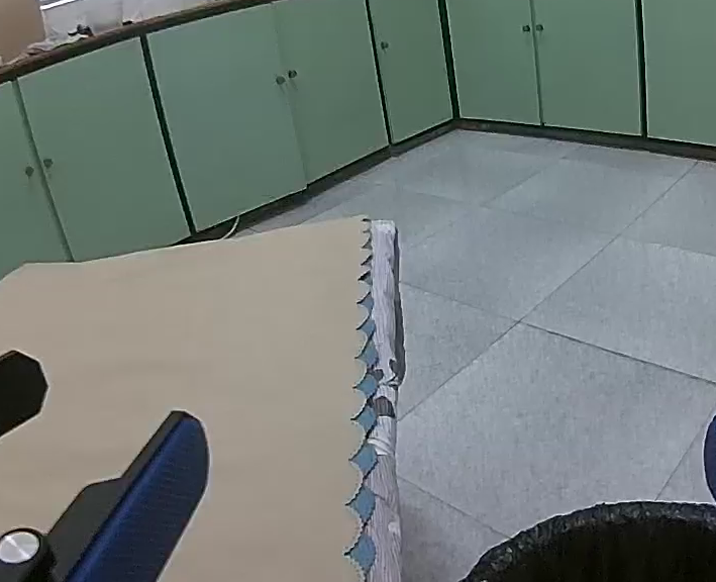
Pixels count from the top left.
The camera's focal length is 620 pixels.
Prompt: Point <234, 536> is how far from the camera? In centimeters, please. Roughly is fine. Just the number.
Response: 34

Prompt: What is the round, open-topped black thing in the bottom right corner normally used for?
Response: Holding trash

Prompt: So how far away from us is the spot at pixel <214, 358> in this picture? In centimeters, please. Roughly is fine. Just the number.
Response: 51

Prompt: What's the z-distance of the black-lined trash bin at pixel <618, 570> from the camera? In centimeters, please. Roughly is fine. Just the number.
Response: 53

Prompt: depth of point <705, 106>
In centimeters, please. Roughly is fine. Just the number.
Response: 183

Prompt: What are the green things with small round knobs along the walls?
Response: They are cabinets with green doors.

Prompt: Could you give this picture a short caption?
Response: A gripper over a beige surface in a tiled room

